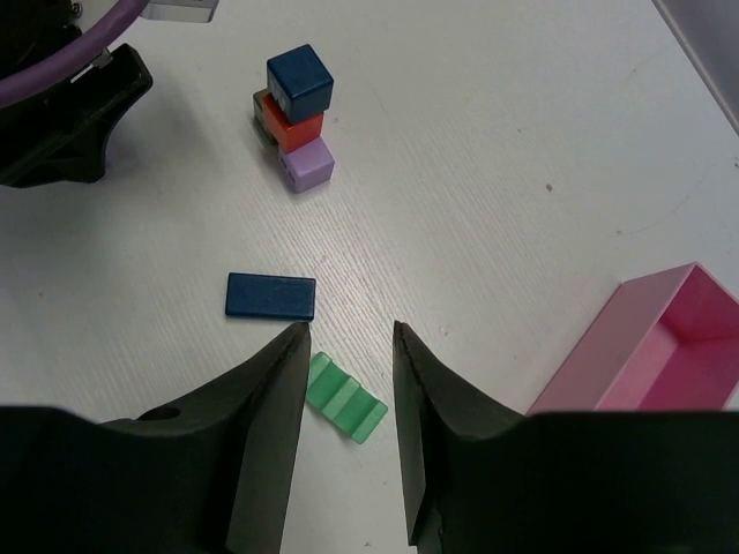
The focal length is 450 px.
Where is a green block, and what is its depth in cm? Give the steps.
Position in the image: (337, 395)
Opposite edges: (325, 415), (355, 380)
Size in the image = √((355 - 325)² + (415 - 380)²) = 46 px
True size ≈ 2.9 cm
Distance from the camera = focal length × true size / size in the image = 450 × 2.9 / 46 = 28.4 cm
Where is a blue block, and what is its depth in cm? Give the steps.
Position in the image: (298, 80)
Opposite edges: (274, 97), (326, 70)
Size in the image = √((326 - 274)² + (97 - 70)²) = 59 px
True size ≈ 3.5 cm
Distance from the camera = focal length × true size / size in the image = 450 × 3.5 / 59 = 26.7 cm
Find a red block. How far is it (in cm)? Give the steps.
Position in the image: (291, 137)
Opposite edges: (263, 117), (316, 137)
Size in the image = √((316 - 263)² + (137 - 117)²) = 57 px
True size ≈ 3.7 cm
Distance from the camera = focal length × true size / size in the image = 450 × 3.7 / 57 = 29.2 cm
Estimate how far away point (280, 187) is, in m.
0.34
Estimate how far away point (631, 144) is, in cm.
40.9
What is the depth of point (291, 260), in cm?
33.1
